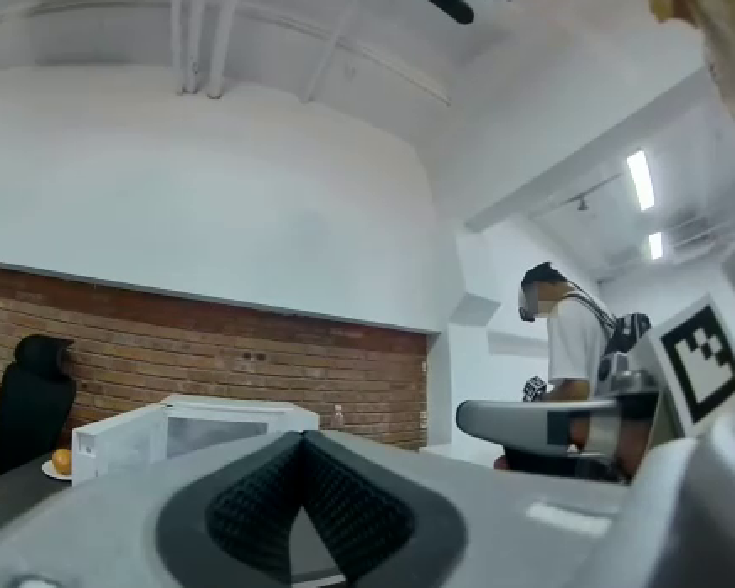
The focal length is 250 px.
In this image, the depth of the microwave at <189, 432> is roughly 0.537 m.
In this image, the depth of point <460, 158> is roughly 1.891 m.
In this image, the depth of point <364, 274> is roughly 1.424 m.
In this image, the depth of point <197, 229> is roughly 0.990 m.
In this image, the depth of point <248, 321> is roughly 1.127 m.
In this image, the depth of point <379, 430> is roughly 1.348 m.
